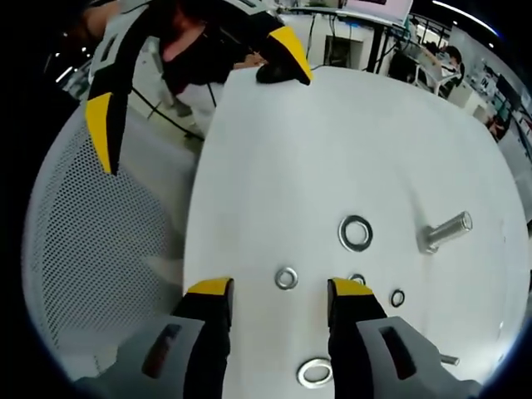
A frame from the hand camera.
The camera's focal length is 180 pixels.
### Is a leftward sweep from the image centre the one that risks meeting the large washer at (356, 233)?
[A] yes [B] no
[B] no

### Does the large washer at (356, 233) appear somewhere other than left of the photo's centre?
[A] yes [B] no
[A] yes

